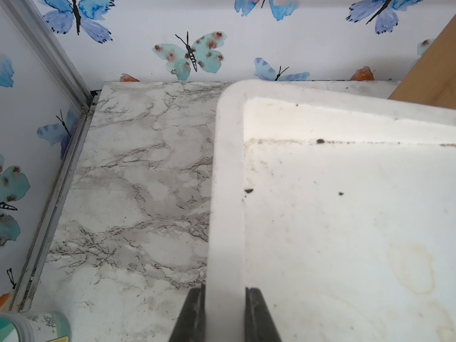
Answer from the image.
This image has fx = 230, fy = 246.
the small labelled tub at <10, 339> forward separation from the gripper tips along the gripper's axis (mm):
71
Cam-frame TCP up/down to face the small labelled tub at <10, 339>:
down
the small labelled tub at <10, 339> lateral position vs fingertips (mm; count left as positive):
217
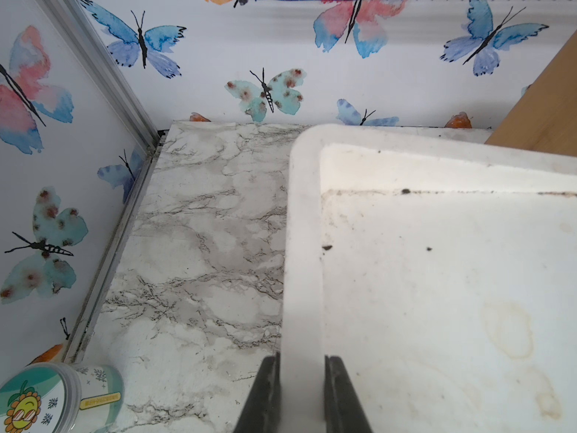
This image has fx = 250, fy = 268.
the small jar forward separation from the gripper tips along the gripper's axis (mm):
77
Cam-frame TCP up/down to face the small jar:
down
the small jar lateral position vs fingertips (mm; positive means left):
231
